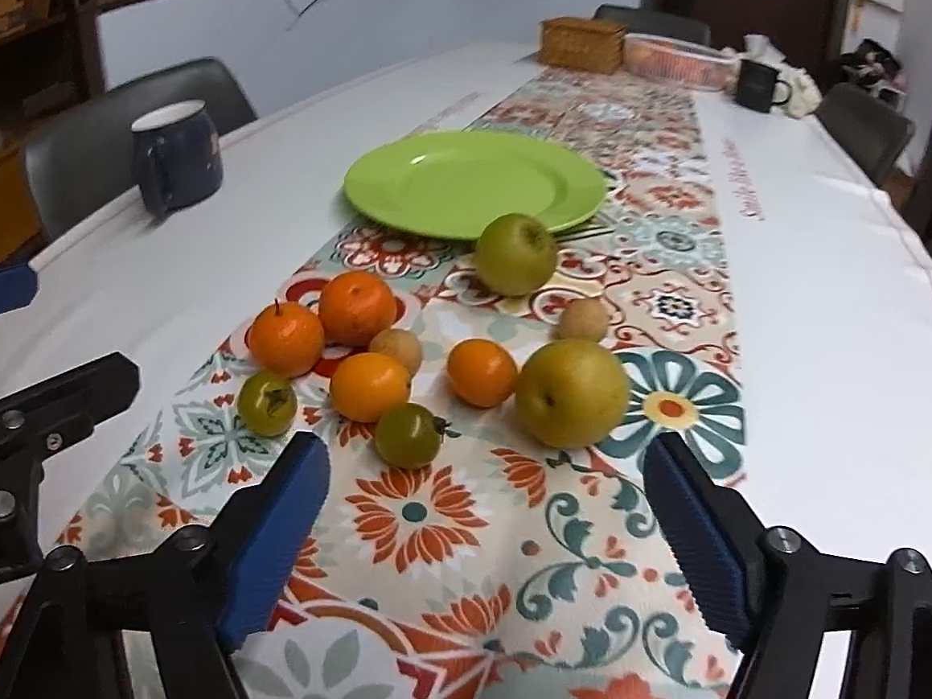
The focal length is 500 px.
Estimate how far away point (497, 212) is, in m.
0.382
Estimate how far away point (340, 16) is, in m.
1.350
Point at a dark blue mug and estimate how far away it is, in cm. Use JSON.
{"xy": [178, 169], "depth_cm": 37.1}
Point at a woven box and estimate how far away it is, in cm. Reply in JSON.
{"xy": [570, 42], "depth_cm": 89.1}
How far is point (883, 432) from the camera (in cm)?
21.7
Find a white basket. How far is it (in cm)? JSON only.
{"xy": [700, 67], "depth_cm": 87.3}
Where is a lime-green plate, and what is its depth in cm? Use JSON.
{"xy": [437, 183], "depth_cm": 42.3}
